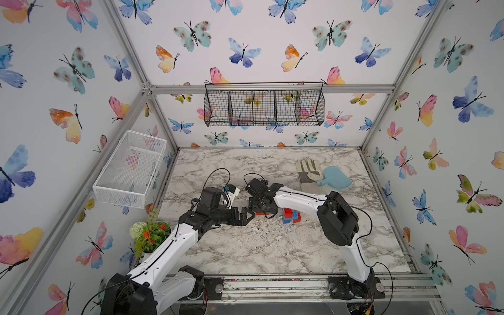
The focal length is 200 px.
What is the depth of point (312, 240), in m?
0.876
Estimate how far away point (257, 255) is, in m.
0.834
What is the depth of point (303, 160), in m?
1.153
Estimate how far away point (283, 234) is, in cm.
89.4
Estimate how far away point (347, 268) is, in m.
0.650
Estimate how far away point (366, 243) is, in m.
0.867
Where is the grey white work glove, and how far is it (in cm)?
(313, 167), 112.3 cm
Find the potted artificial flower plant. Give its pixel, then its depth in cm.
(147, 236), 69.1 cm
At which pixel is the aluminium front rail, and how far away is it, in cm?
(289, 287), 76.4 cm
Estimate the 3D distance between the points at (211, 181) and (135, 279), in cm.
67.7
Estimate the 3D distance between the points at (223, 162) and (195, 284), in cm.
66.3
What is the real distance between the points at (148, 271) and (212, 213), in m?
0.256
